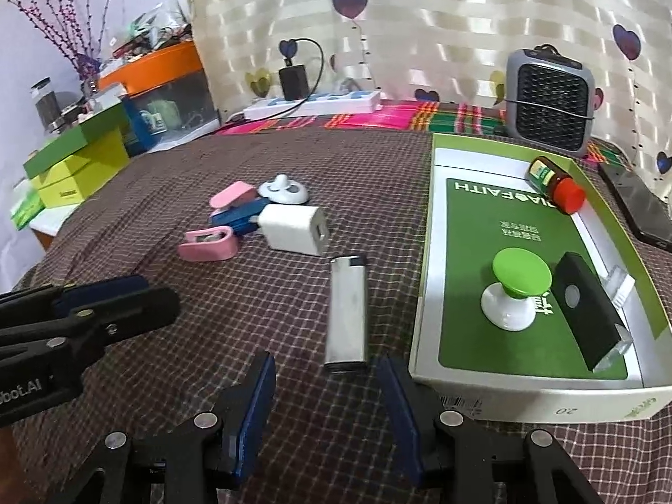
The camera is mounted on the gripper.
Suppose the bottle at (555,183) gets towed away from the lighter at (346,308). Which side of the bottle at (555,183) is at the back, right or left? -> Left
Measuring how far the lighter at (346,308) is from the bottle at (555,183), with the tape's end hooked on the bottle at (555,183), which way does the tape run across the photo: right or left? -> Left
